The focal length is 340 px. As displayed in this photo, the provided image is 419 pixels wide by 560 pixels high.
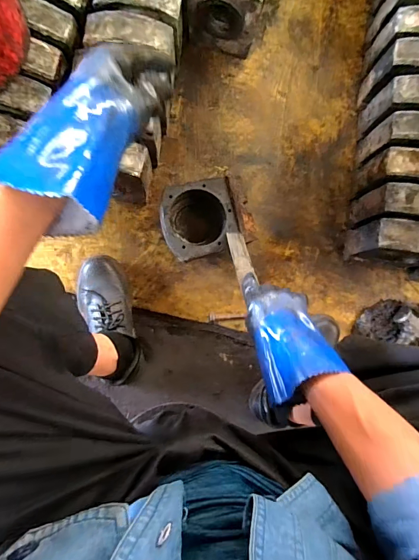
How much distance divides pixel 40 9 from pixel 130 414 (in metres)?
0.798

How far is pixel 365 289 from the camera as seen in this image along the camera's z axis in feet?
2.691

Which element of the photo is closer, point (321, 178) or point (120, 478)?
point (120, 478)

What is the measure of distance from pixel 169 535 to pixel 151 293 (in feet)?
1.924

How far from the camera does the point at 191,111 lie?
0.803m

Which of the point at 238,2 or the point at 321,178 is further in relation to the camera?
the point at 321,178

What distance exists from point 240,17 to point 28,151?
0.671 metres

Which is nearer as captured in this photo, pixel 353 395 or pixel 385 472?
pixel 385 472

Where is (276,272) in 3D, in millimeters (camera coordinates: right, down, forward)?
(162, -19, 798)

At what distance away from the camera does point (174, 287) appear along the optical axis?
0.778 m

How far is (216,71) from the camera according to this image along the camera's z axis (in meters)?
0.812

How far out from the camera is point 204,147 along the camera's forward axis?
80.3cm

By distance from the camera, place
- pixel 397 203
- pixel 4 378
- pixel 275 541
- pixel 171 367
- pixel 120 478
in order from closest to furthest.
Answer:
pixel 275 541 → pixel 4 378 → pixel 120 478 → pixel 397 203 → pixel 171 367

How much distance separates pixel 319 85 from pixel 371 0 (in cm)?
28.2

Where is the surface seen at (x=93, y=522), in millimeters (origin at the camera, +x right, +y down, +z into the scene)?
(-71, 150, 222)

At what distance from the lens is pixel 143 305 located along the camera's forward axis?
77.8cm

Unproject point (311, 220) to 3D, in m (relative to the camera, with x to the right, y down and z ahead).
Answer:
(0.250, -0.146, 0.812)

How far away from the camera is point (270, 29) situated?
0.833m

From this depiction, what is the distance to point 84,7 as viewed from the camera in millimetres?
635

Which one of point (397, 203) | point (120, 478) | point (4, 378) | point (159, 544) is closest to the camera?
point (159, 544)

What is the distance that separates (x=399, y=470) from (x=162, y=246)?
602mm

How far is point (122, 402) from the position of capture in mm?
766

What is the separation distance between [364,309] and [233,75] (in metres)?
0.662
